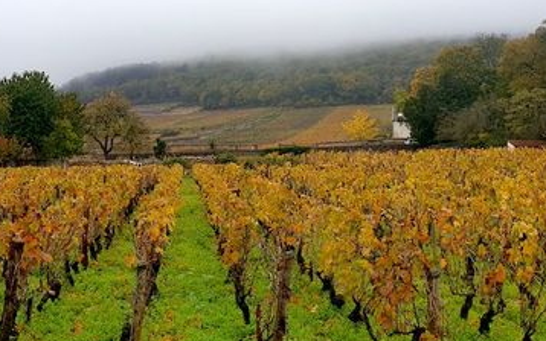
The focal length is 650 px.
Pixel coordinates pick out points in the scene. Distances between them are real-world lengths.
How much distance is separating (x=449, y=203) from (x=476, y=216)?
997mm

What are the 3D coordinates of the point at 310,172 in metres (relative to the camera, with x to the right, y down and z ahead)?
(1.11, 0.06, 19.44)

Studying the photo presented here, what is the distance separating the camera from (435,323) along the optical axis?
270 inches

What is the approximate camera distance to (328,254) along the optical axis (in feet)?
29.0

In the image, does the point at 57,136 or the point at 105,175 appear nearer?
the point at 105,175

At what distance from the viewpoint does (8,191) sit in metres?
14.0

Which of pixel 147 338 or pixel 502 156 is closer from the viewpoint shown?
pixel 147 338

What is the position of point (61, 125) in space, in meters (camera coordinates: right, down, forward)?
(-16.63, -3.55, 51.00)

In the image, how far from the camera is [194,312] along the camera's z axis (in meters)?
9.66

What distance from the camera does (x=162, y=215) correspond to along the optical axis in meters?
9.72

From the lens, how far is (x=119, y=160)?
196ft

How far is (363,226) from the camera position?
27.0 ft

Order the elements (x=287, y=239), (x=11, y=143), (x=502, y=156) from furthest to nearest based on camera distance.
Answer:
(x=11, y=143)
(x=502, y=156)
(x=287, y=239)

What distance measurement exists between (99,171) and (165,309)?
15.9 m

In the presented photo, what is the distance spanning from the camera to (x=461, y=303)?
9.98 m

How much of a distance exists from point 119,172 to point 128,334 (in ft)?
50.9

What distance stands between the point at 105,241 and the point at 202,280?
4648 mm

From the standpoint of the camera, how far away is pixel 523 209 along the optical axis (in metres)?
9.95

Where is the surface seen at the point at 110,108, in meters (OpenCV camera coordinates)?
(-16.54, -6.30, 65.92)

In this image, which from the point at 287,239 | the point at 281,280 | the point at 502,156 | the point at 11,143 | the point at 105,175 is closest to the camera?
the point at 281,280

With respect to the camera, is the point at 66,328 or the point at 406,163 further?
the point at 406,163

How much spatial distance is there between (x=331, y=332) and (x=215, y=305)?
2084 millimetres

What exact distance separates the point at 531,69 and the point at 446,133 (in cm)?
1124
